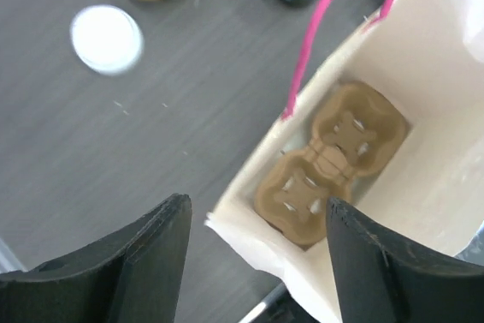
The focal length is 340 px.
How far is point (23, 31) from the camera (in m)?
0.472
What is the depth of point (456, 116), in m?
0.319
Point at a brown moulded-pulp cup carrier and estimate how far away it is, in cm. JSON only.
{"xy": [360, 130], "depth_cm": 42.7}
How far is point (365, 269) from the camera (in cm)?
9.4
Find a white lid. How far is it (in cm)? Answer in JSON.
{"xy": [105, 34], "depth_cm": 44.1}
